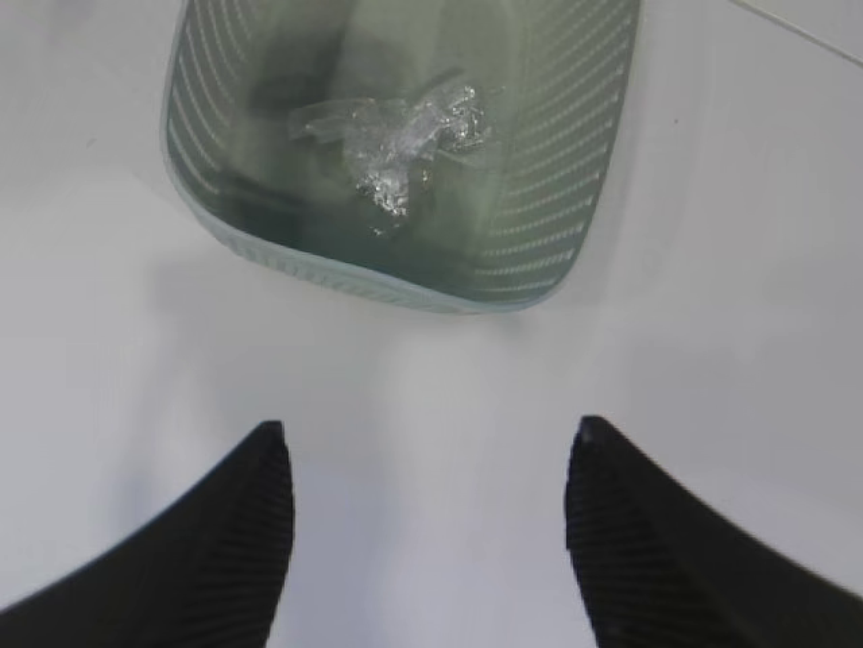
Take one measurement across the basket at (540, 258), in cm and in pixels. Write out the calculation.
True size ≈ 15.8 cm
Opposite edges: (166, 156), (610, 156)
Size in pixels = 610 - 166 = 444 px
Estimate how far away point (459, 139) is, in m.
0.291
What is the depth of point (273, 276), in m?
0.297
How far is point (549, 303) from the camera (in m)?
0.333
